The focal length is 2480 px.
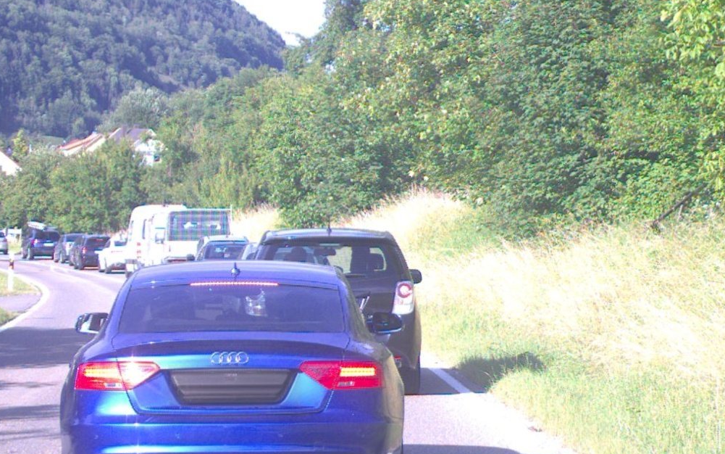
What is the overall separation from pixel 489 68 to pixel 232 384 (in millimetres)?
44417

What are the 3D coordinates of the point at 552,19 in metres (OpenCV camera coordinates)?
(3.93, -4.25, 51.28)

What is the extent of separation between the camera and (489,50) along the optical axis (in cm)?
5618

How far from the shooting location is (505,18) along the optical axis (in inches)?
2204

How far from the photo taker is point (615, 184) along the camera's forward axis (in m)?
51.0

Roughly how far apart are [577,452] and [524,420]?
2.79 m

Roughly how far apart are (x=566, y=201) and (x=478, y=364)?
25026 millimetres

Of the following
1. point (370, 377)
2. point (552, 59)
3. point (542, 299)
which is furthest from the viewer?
point (552, 59)

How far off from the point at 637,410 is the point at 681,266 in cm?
1661

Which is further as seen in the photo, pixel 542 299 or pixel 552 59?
pixel 552 59

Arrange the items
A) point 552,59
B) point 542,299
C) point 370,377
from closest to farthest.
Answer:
point 370,377
point 542,299
point 552,59

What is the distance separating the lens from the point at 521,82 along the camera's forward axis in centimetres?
5109

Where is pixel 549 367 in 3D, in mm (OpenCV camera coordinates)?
(2018, 1502, 26736)

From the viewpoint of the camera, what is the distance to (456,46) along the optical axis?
58552 millimetres

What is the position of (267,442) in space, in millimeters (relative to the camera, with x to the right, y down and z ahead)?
(-467, 1058, 12284)

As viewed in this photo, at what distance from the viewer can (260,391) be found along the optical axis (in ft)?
40.7

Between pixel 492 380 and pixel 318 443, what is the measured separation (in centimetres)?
1446

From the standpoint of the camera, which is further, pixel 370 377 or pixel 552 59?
pixel 552 59

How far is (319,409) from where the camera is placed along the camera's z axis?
12405 millimetres

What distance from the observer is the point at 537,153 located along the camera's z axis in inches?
2112

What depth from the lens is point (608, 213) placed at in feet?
165

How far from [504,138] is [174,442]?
42.2 m
